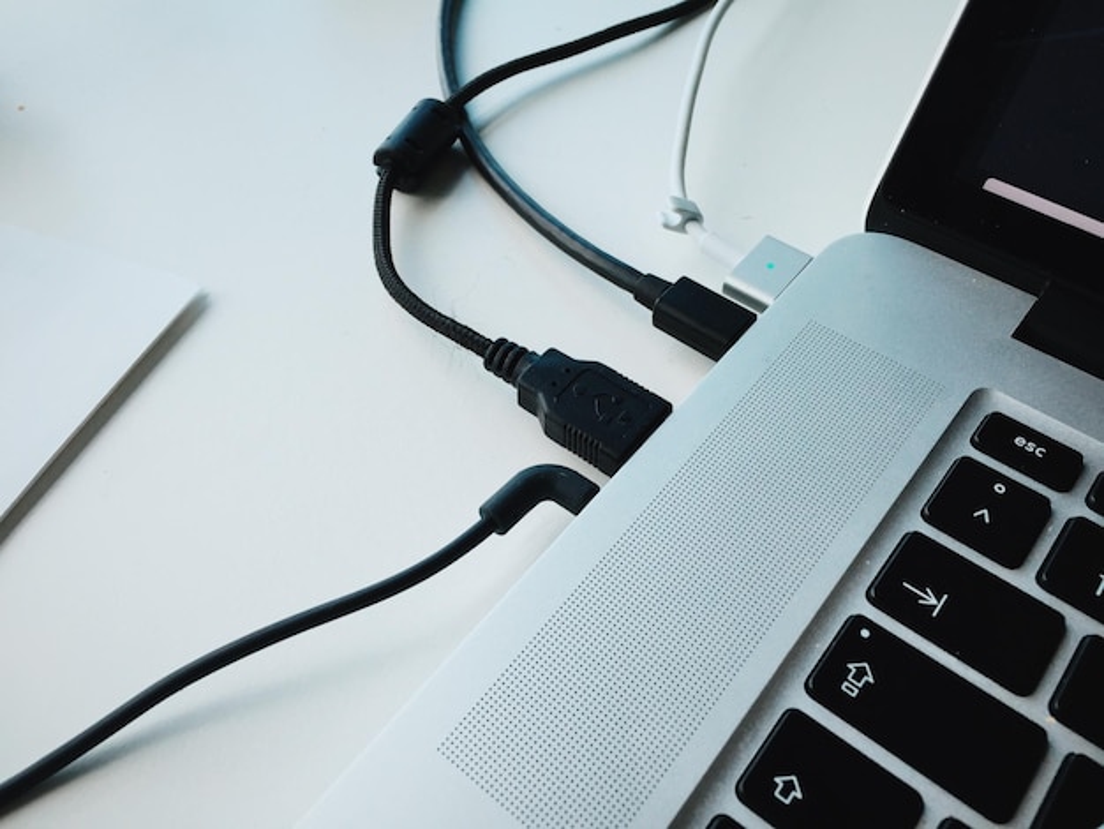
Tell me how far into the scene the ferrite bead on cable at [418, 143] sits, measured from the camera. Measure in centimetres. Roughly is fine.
Approximately 27 centimetres.
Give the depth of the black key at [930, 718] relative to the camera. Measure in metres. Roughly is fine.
Approximately 0.17 metres.
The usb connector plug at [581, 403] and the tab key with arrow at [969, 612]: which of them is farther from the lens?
The usb connector plug.
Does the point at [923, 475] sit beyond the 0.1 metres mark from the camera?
Yep.
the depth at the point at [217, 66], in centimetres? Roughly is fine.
Approximately 30 centimetres.
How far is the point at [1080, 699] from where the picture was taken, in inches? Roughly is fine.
Approximately 7 inches.
